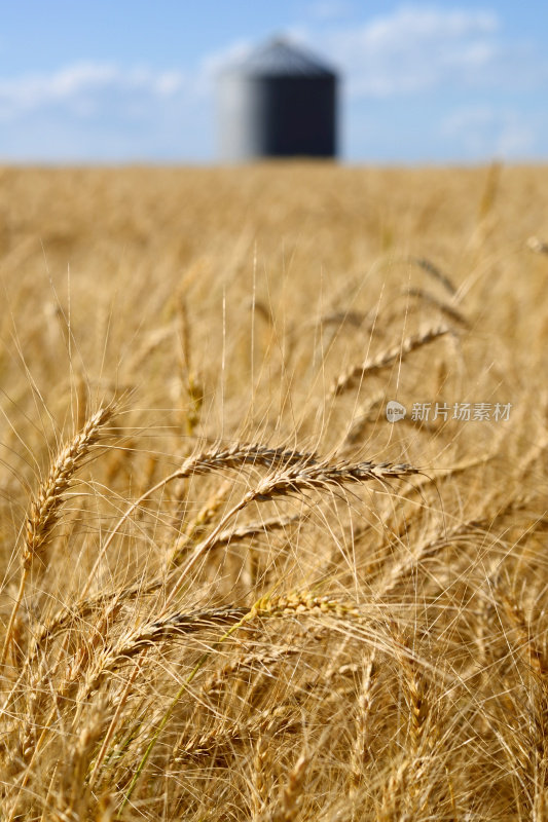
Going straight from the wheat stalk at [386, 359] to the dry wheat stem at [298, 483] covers 21.1 cm.
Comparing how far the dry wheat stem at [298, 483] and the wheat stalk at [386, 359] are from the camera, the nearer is the dry wheat stem.
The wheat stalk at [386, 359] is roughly 1.1 cm across.
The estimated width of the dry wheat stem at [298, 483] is 1.3 cm.
